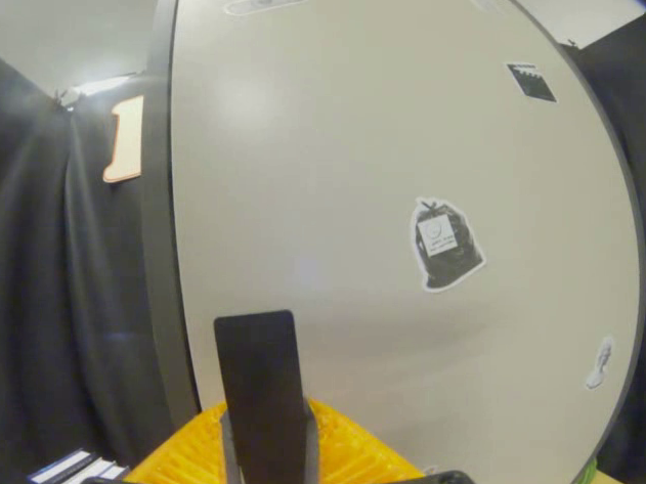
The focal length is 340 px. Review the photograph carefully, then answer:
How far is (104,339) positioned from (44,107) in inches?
31.57

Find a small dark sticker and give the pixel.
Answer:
(531, 82)

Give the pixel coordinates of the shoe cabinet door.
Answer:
(370, 149)

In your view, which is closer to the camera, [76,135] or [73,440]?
[73,440]

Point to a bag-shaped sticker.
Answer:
(446, 244)

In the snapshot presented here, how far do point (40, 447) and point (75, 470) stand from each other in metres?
0.219

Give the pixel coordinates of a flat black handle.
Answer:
(257, 395)

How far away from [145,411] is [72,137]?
0.951 meters

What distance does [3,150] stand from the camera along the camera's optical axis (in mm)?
491

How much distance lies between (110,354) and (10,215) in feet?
1.524

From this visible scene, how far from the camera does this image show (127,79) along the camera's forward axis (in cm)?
87.7

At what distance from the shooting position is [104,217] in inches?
29.09

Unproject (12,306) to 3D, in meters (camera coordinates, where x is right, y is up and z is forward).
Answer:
(-0.650, -0.145, 0.470)

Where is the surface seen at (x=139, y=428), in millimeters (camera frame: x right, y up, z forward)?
(-444, -534, 621)

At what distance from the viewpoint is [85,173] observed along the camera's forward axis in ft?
2.481

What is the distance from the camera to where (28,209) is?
0.574 metres

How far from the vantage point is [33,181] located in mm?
601

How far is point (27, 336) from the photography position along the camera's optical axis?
48.7 cm

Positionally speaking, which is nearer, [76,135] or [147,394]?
[147,394]

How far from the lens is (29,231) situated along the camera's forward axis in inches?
22.38
